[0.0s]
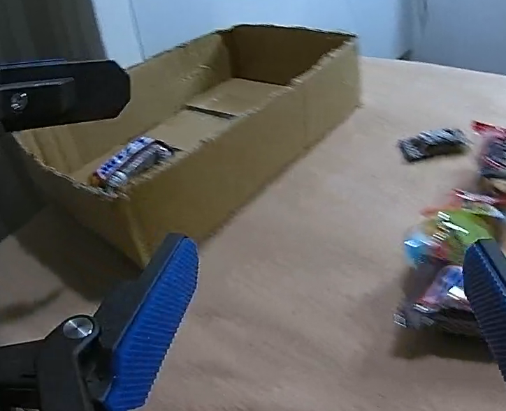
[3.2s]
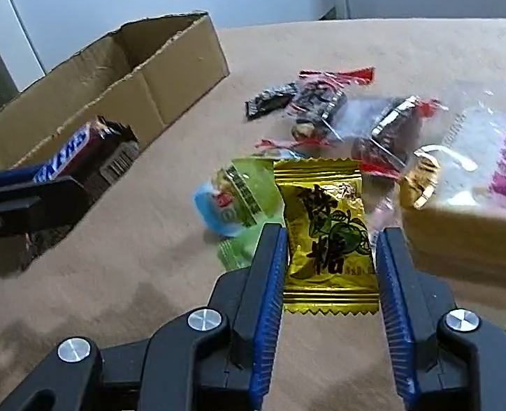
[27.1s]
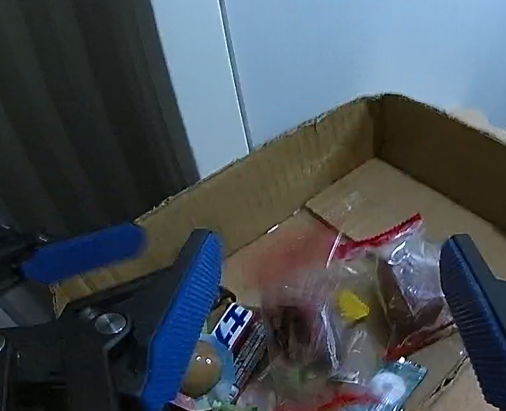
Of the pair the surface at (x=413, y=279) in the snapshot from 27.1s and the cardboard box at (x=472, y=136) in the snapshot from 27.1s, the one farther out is the cardboard box at (x=472, y=136) in the snapshot from 27.1s.
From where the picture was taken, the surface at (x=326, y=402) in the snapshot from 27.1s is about 20.3 centimetres away.
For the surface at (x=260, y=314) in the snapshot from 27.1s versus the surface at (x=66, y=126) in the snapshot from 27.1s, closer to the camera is the surface at (x=260, y=314) in the snapshot from 27.1s.
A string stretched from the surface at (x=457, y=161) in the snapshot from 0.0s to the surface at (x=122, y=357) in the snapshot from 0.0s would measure 26.7 centimetres.
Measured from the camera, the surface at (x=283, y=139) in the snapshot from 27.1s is 27.4 centimetres away.
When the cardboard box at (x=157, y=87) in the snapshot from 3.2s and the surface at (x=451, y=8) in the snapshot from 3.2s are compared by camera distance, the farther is the surface at (x=451, y=8) in the snapshot from 3.2s.
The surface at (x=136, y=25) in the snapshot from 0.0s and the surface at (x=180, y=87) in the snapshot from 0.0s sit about 7.8 centimetres from each other.
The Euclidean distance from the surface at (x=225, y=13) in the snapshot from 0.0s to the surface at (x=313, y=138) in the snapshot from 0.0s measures 21.8 centimetres.
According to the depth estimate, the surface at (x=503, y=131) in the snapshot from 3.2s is 16.1 centimetres from the camera.
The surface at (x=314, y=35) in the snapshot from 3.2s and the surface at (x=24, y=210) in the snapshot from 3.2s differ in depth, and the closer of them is the surface at (x=24, y=210) in the snapshot from 3.2s.
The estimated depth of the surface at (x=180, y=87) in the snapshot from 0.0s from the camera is 41.7 centimetres.
